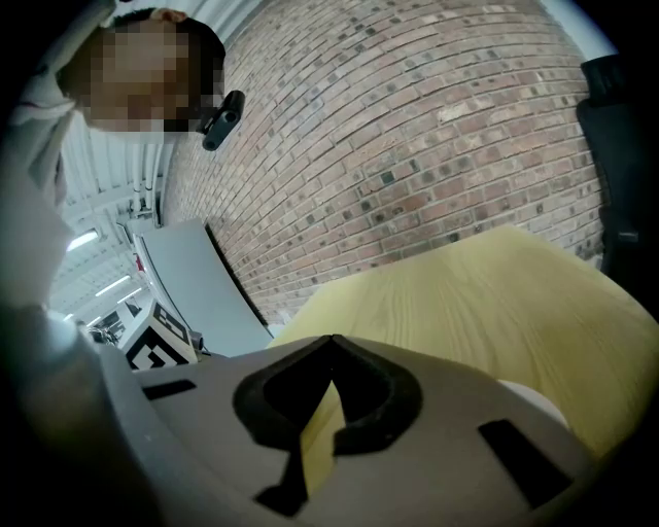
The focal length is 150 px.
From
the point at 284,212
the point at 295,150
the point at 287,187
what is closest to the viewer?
the point at 295,150

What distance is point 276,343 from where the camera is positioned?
12.72 inches

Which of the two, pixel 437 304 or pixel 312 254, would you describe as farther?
pixel 312 254

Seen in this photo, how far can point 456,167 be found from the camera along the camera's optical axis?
1.269ft

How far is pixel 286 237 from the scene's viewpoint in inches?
31.79

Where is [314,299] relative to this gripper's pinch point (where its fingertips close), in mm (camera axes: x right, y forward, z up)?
(-48, 369, -79)

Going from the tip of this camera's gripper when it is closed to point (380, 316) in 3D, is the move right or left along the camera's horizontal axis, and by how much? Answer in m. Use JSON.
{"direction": "right", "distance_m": 0.091}

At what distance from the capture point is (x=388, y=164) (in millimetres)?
481

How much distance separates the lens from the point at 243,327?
111.3 centimetres

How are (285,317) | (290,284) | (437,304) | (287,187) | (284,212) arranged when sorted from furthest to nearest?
(285,317) → (290,284) → (284,212) → (287,187) → (437,304)

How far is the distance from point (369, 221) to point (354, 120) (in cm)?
39.2

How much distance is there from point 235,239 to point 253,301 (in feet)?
1.89

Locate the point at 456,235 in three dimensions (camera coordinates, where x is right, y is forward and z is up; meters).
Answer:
(0.455, 0.472, 0.081)

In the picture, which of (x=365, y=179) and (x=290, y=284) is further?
(x=290, y=284)

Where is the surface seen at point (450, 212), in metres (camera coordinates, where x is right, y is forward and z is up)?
(0.417, 0.454, 0.158)

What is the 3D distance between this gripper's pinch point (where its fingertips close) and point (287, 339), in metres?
0.27

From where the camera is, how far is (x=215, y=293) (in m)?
1.01

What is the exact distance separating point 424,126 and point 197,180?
5.212ft

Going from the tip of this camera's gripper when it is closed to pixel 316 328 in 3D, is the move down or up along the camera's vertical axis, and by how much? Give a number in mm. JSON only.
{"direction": "down", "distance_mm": 100}

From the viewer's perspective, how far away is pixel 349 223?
63.6cm

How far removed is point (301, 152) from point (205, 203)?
1020mm

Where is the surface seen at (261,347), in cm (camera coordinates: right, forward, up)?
(-62.2, 117.4, -79.2)

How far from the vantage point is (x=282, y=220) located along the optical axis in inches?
30.50

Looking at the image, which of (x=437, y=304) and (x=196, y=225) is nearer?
(x=437, y=304)

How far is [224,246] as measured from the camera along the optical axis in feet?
3.71

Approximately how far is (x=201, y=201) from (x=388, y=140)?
1.46 m

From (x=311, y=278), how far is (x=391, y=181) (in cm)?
61.9
